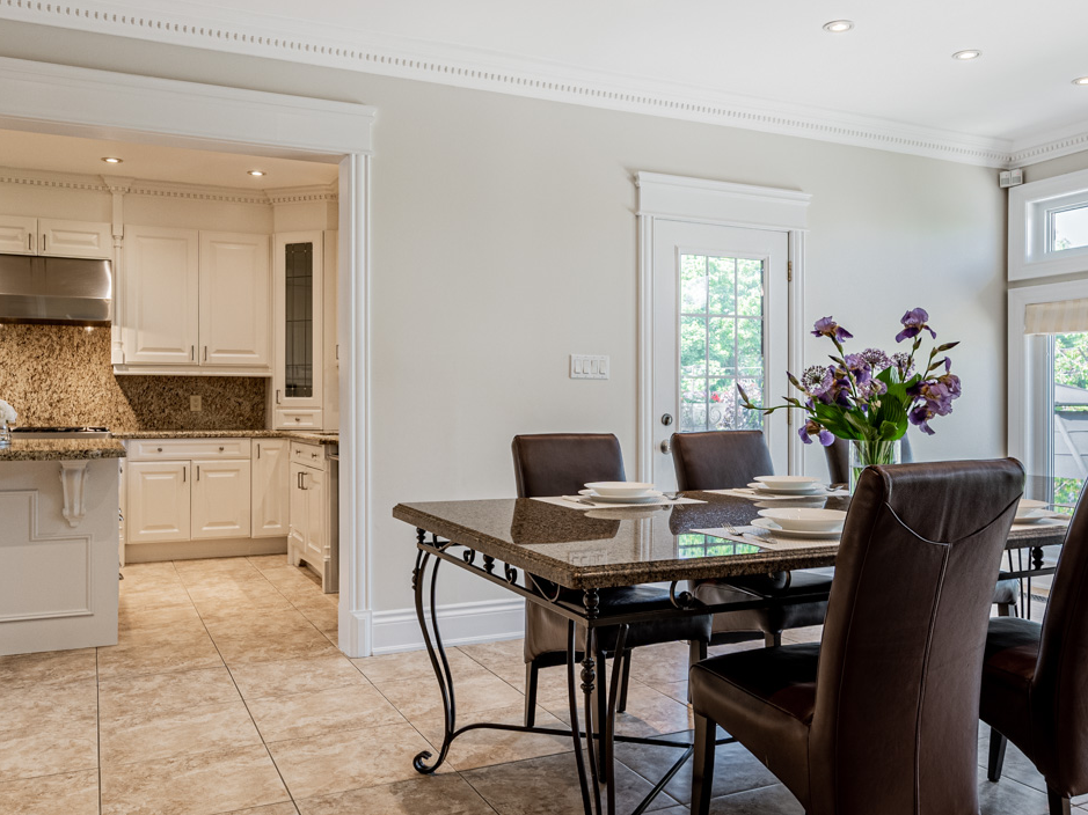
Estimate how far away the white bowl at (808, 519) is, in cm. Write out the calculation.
Edges: (760, 516), (845, 520)
True size ≈ 18.5 cm
Size in the image = √((845 − 760)² + (520 − 516)²) = 85 px
Focal length ≈ 970 px
Depth = focal length × true size / size in the image = 970 × 18.5 / 85 = 211.1 cm
